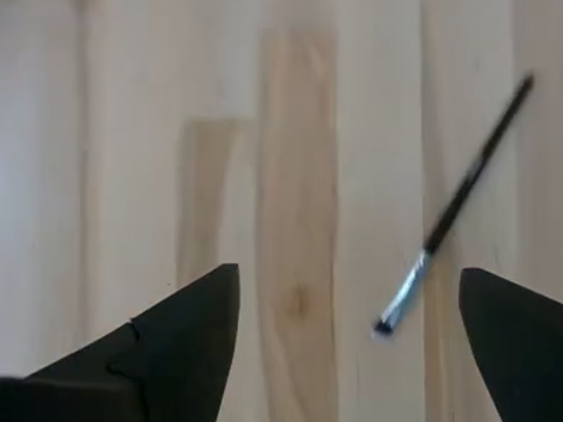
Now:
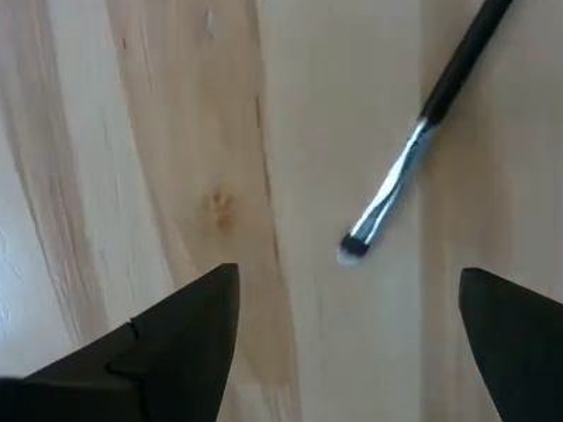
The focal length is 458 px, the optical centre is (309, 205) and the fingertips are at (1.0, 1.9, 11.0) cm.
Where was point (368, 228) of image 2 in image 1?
[392, 315]
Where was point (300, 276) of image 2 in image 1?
[346, 349]
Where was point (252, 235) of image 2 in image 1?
[318, 321]
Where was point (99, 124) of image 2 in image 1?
[235, 242]
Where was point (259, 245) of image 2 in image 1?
[322, 327]
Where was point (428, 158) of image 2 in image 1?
[428, 275]
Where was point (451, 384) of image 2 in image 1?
out of view
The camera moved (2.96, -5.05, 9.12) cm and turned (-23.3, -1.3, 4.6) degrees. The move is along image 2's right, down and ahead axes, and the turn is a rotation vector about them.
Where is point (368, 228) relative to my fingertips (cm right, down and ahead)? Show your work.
Same point in image 1: (392, 315)
Lens distortion: small
Without the rotation = (392, 315) rotated by (23.3, 1.3, -4.6) degrees = (403, 119)
Disparity in y = 119 - 228 = -109 px
Pixels from centre = 119 - 205 = -86 px
Depth = (focal length * move down - pixels from centre * move ahead) / disparity = (458 * (-5.05) - (-86) * 9.12) / (-109) = (-2312.9 - (-784.32)) / (-109) = -1528.58 / (-109) = 14.0 cm
Right of the camera = (x - centre x) * depth / focal length = (368 - 309) * 14.0 / 458 = 1.8 cm
Down from the camera = (y - centre y) * depth / focal length = (228 - 205) * 14.0 / 458 = 0.7 cm
From the fingertips = (right, down, depth) - fingertips = (1.8, 0.7, 14.0) - (1.0, 1.9, 11.0) = (0.8, -1.2, 3.0) cm
Between the fingers? no
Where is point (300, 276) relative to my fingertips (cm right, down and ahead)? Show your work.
Same point in image 1: (346, 349)
Lens distortion: small
Without the rotation = (346, 349) rotated by (23.3, 1.3, -4.6) degrees = (359, 155)
Disparity in y = 155 - 276 = -121 px
Pixels from centre = 155 - 205 = -50 px
Depth = (focal length * move down - pixels from centre * move ahead) / disparity = (458 * (-5.05) - (-50) * 9.12) / (-121) = (-2312.9 - (-456)) / (-121) = -1856.9 / (-121) = 15.3 cm
Right of the camera = (x - centre x) * depth / focal length = (300 - 309) * 15.3 / 458 = -0.3 cm
Down from the camera = (y - centre y) * depth / focal length = (276 - 205) * 15.3 / 458 = 2.4 cm
From the fingertips = (right, down, depth) - fingertips = (-0.3, 2.4, 15.3) - (1.0, 1.9, 11.0) = (-1.3, 0.5, 4.3) cm
Between the fingers? no
